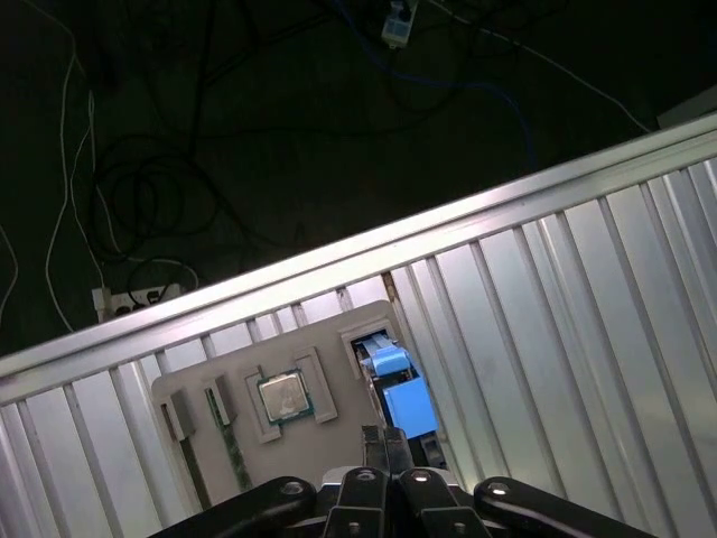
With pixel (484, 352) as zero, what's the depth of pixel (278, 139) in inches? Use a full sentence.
With pixel (484, 352) set to zero depth, pixel (278, 139) sits at 32.6 inches.
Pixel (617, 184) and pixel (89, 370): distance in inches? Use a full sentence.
The actual distance between pixel (617, 184) and pixel (89, 370) is close to 18.7 inches.
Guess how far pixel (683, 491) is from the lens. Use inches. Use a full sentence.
The camera is separated from pixel (683, 491) by 14.8 inches.
